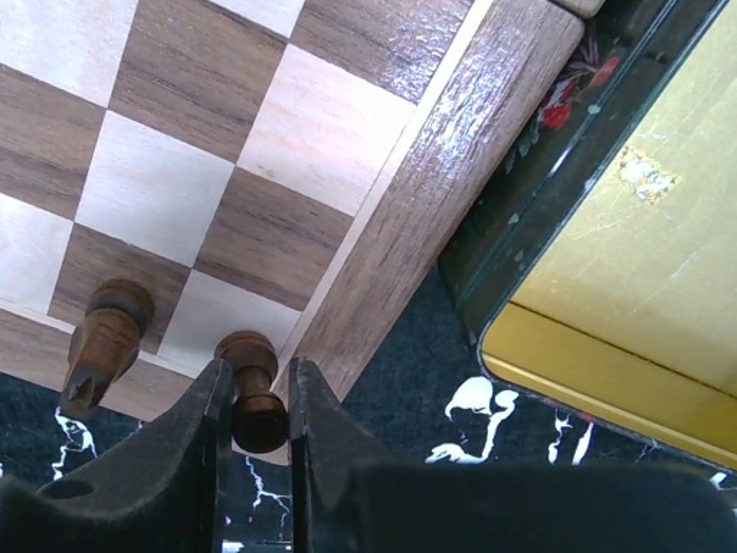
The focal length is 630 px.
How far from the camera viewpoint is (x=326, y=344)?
0.168m

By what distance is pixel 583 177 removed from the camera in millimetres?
121

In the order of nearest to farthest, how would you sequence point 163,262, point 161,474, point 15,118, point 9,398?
1. point 161,474
2. point 15,118
3. point 163,262
4. point 9,398

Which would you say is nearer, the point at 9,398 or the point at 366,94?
the point at 366,94

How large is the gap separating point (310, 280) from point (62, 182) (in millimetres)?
64

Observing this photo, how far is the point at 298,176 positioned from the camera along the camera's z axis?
14.4 centimetres

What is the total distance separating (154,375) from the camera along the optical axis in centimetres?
16.8

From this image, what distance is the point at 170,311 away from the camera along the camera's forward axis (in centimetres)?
15.9

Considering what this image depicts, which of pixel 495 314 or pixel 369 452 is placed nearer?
pixel 369 452

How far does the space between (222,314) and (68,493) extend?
94mm

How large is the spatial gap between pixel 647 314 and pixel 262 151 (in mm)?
128

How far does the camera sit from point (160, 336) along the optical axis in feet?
0.531

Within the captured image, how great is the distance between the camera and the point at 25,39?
0.123 m

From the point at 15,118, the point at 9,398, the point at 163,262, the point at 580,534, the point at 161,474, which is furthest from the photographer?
the point at 9,398

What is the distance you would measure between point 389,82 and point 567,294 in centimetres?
9.0

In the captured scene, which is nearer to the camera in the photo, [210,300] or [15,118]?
[15,118]

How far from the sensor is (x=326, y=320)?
0.164m

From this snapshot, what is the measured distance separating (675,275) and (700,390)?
0.044m

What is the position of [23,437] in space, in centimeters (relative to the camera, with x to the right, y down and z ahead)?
(-12.3, 5.7, 20.7)

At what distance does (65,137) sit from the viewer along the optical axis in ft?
0.440

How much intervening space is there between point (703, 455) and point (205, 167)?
0.139 metres

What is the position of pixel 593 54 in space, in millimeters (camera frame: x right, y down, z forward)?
(45, -45, 133)

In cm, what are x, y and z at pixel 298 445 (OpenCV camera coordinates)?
(-1.0, 2.5, 9.1)
